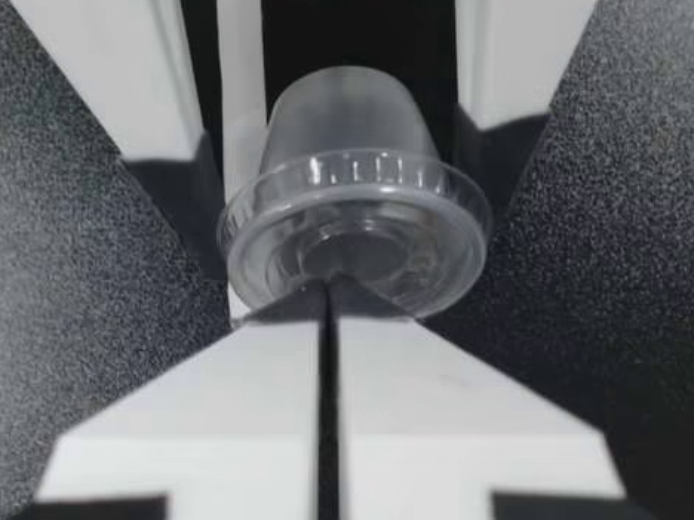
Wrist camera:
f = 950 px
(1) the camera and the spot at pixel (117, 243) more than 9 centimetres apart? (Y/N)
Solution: Y
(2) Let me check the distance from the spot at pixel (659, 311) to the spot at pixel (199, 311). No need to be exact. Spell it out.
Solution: nine centimetres
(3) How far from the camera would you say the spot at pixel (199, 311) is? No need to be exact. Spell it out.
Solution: eighteen centimetres
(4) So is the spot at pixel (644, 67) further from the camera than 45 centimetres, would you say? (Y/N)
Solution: N
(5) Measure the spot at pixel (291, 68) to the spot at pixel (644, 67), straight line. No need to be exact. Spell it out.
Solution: seven centimetres
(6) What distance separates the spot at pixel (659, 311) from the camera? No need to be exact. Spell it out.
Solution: eighteen centimetres
